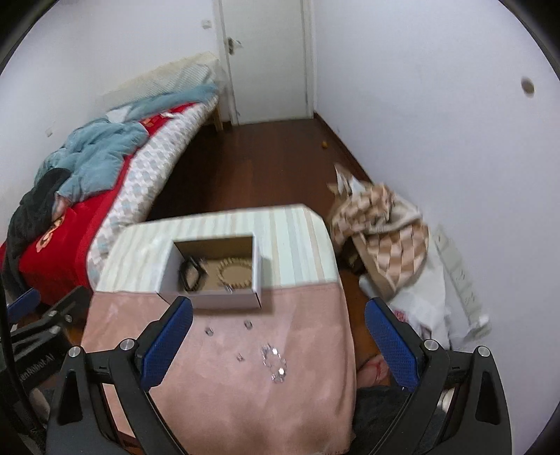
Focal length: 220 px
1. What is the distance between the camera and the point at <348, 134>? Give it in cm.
143.7 centimeters
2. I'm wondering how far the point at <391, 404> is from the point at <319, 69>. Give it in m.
2.393 meters
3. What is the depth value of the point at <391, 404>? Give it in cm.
27.0 centimeters
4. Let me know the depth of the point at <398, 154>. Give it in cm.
85.3 centimeters
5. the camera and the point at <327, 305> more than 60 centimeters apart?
nope
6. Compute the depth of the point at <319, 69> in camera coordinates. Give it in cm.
161.7 centimeters
